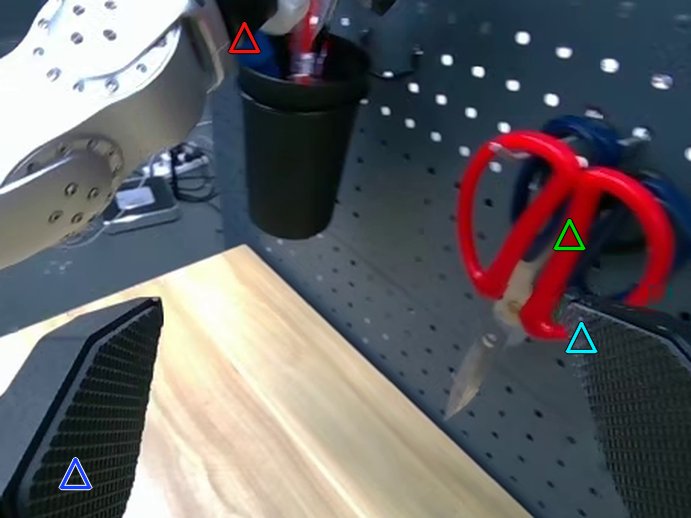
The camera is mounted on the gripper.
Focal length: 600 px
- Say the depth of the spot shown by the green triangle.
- Approx. 249 millimeters
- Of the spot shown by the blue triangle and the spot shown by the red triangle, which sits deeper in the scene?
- The spot shown by the red triangle
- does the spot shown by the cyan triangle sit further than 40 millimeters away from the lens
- Yes
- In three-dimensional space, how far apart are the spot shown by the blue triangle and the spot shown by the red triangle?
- Approx. 197 millimeters
